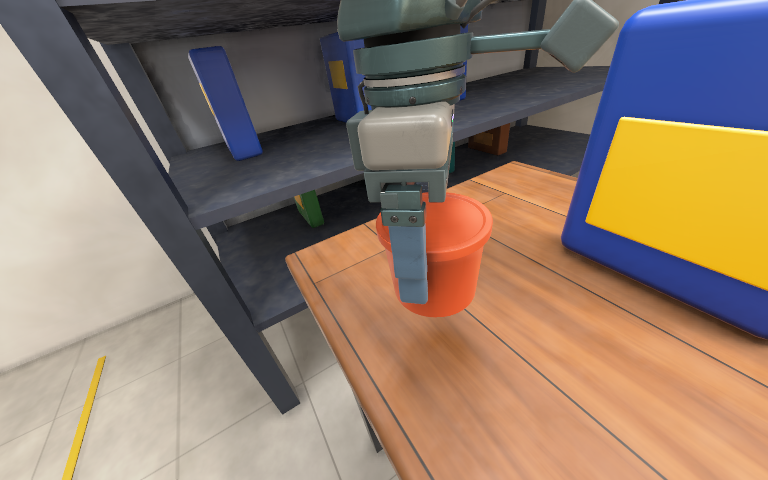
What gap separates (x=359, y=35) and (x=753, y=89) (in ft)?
1.002

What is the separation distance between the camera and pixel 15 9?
37.7 centimetres

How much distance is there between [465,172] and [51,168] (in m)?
1.815

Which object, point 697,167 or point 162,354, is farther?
point 162,354

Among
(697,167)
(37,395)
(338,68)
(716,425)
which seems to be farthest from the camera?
(37,395)

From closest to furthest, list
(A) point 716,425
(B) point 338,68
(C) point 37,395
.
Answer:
(A) point 716,425, (B) point 338,68, (C) point 37,395

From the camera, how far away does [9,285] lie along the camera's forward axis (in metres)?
1.228

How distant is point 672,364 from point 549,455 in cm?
15.9

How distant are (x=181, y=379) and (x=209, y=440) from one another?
0.345 metres

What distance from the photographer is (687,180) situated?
0.873 ft

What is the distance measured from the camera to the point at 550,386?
0.265m

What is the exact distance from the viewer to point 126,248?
1.390 m

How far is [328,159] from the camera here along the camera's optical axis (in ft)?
2.639

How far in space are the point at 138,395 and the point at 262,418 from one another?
589 millimetres

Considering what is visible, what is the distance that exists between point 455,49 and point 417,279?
134mm

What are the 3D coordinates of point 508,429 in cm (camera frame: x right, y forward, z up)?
(10.7, 24.1, -16.3)

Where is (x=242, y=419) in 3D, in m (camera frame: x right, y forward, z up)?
(-0.521, 1.034, -0.661)

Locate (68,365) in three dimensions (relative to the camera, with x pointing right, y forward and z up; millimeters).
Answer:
(-1500, 1336, -597)

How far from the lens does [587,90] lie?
3.738 feet

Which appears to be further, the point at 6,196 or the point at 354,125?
the point at 6,196

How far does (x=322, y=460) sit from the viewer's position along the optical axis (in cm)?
90.0

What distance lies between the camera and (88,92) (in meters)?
0.443

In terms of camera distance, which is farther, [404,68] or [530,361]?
[530,361]
